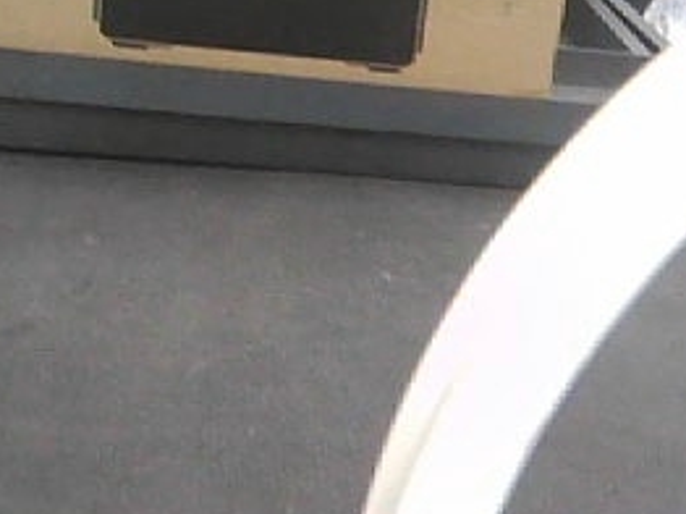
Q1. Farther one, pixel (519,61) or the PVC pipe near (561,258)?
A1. pixel (519,61)

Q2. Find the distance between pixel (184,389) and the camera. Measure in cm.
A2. 69.6cm

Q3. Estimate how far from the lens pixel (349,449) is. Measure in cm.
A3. 66.3cm

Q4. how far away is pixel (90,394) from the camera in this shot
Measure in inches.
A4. 26.8in

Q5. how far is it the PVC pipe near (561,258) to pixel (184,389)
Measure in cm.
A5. 61.8cm

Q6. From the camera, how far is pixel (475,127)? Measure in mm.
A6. 971mm

